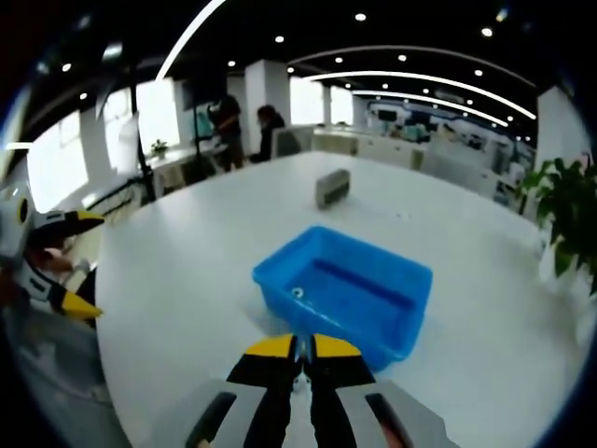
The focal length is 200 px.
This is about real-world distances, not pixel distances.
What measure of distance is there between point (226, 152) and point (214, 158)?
258mm

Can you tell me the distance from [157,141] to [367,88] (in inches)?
217.64

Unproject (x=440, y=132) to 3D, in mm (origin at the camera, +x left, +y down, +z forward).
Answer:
(-3525, -2669, 3536)

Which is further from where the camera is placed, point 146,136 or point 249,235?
point 146,136

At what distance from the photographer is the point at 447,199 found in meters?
0.51

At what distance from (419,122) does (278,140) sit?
4.65 m

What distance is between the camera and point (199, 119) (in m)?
1.34

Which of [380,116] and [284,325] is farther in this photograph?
[380,116]

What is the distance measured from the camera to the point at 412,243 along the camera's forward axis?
322 millimetres

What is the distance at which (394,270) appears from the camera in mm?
218

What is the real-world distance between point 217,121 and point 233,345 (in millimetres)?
2474

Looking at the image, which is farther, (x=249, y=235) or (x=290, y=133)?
(x=290, y=133)

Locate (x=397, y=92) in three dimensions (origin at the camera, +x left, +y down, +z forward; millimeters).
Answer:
(-2717, -4076, 3955)

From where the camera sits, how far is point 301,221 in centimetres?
39.2

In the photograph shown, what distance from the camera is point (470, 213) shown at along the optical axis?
1.436 ft

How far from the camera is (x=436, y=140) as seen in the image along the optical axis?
3.521ft

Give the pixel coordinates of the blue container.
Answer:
(373,280)

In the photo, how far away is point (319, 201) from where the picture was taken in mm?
428
